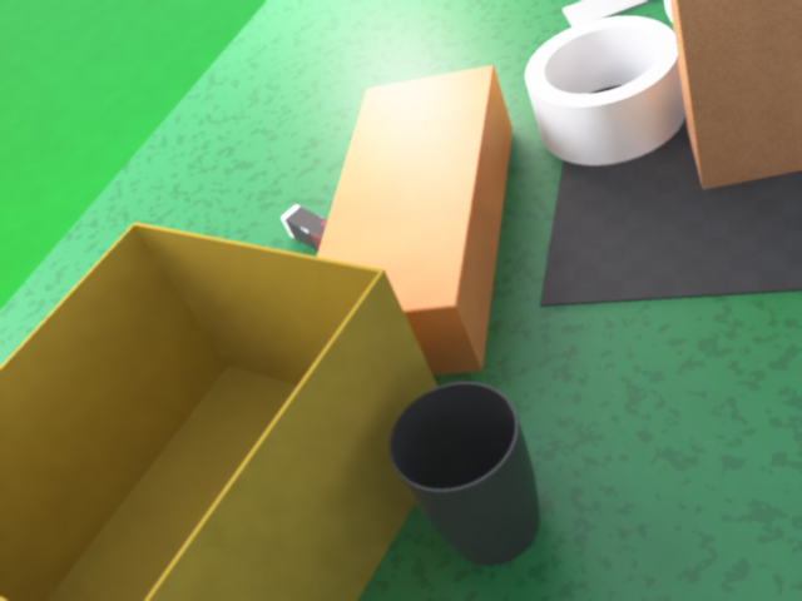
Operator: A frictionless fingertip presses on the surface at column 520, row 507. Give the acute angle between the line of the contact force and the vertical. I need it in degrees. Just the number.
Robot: 85
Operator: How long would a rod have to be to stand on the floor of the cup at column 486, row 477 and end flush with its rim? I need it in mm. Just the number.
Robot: 72
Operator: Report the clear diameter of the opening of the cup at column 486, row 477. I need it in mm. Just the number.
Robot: 57
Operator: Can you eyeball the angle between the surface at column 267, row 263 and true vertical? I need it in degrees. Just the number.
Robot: 0
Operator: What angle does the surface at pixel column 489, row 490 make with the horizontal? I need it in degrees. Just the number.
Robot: 89
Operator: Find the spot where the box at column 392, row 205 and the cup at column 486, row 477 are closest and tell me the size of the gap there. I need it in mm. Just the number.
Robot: 70
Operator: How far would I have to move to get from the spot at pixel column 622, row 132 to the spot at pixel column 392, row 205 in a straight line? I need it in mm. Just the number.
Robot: 157
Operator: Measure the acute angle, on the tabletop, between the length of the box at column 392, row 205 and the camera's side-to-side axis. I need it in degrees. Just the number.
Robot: 81
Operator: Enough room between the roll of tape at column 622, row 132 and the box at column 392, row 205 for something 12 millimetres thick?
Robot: Yes
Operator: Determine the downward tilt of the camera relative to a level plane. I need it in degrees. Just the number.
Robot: 42
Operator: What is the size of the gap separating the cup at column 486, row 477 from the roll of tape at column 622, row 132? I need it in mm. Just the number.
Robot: 242
